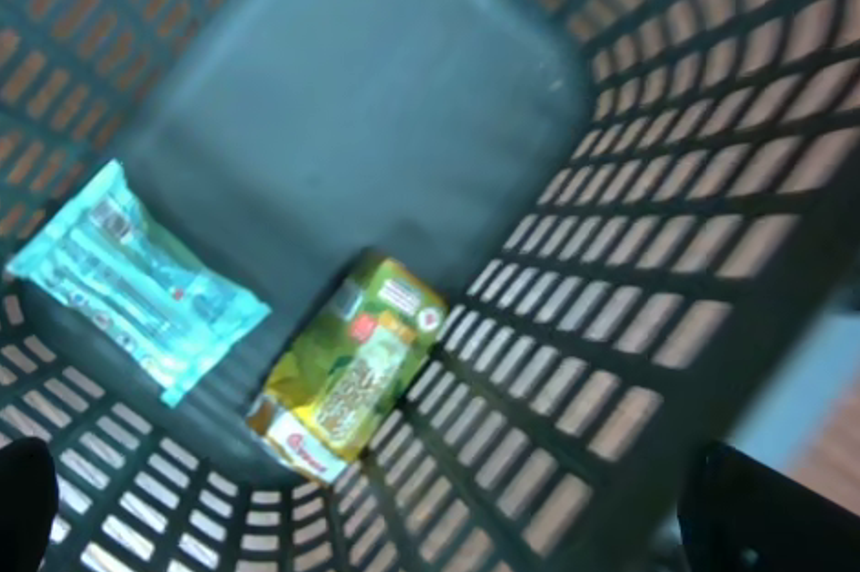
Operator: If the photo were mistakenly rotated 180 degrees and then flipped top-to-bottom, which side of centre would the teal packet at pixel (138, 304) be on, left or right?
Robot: right
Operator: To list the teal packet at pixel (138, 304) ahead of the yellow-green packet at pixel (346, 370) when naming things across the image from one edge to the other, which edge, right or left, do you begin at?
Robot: left
